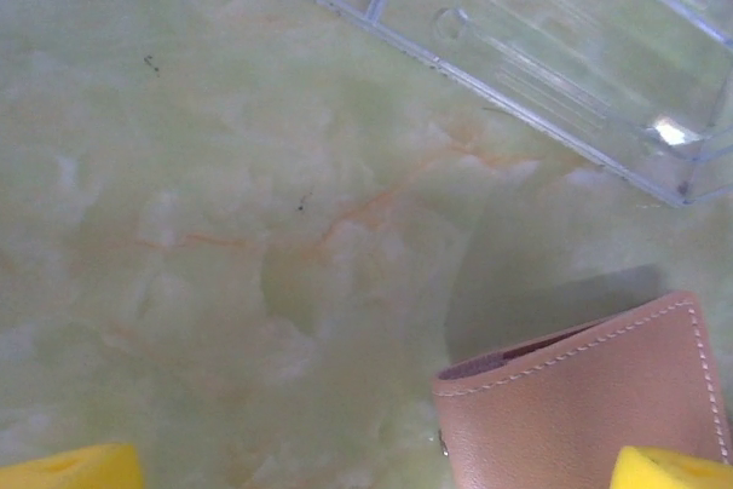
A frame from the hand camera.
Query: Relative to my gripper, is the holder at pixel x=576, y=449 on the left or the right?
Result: Right
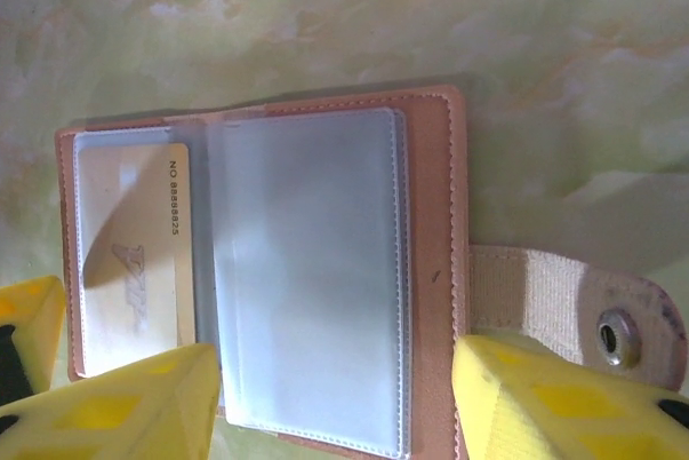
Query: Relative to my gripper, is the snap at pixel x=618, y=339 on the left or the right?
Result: Right
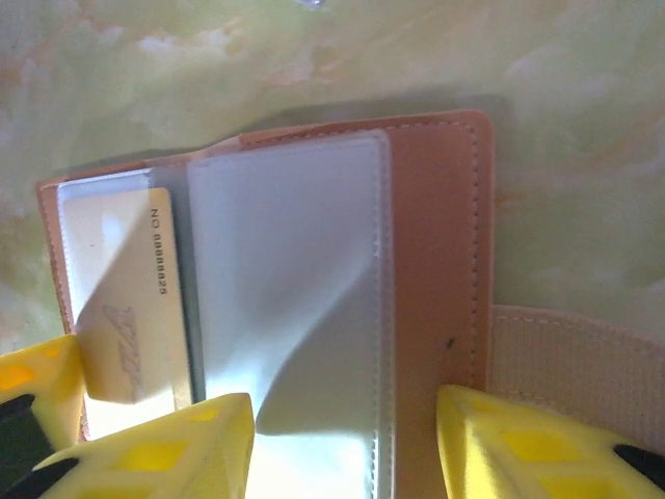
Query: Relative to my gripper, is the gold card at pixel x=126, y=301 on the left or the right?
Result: Left
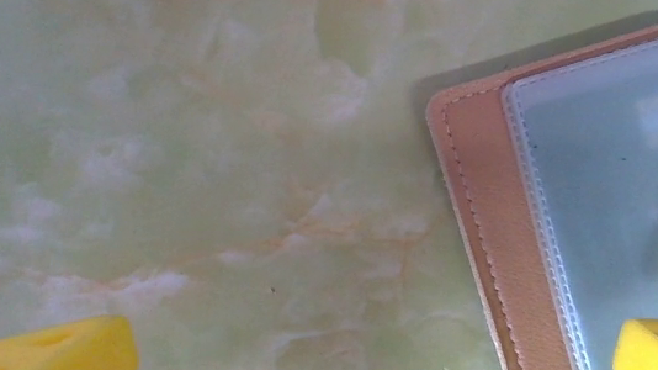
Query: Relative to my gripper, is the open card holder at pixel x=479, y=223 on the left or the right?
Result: Right
